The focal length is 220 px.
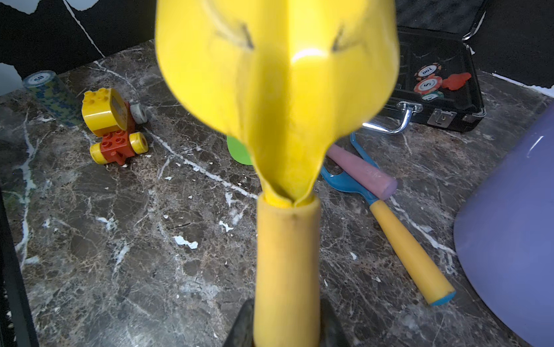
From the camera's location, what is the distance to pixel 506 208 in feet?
0.565

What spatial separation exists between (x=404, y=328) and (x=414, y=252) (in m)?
0.063

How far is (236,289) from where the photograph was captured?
0.214 m

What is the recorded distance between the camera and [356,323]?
19.4 centimetres

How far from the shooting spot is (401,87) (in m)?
0.378

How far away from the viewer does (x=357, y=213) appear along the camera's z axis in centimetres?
25.7

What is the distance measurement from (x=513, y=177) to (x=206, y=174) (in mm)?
309

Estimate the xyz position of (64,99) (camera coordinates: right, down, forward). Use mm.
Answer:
(-312, -101, 340)

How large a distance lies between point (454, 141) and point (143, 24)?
68.1cm

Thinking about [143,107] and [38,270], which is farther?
[143,107]

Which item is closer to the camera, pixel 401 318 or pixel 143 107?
pixel 401 318

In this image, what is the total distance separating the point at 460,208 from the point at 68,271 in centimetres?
42.9

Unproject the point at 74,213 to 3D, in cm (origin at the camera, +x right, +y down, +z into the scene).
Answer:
(-24.3, 4.4, 27.3)

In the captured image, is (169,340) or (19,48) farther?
(19,48)

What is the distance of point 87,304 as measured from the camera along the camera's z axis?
8.42 inches

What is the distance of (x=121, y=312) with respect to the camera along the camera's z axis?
208mm

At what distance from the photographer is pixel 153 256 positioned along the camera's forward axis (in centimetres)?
23.8

